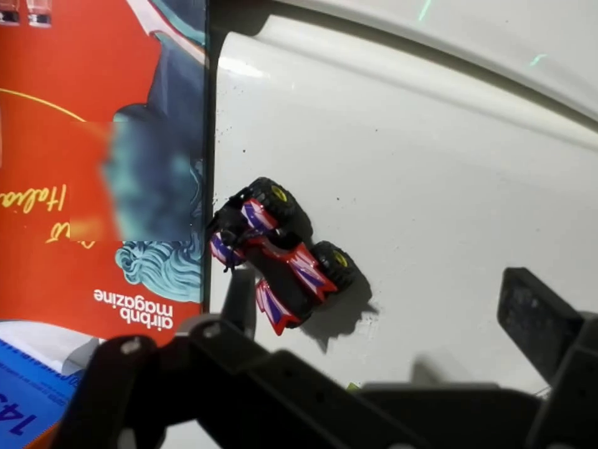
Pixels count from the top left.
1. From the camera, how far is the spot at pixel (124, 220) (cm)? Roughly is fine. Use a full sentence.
From where the picture was taken, the spot at pixel (124, 220) is about 31 cm away.
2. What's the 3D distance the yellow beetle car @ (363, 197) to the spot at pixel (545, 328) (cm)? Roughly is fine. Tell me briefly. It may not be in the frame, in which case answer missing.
missing
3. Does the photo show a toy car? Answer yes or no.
yes
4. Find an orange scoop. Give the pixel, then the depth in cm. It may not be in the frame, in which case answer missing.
missing
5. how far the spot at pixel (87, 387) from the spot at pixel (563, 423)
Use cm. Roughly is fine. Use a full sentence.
The real-world distance between the spot at pixel (87, 387) and the spot at pixel (563, 423) is approximately 9 cm.
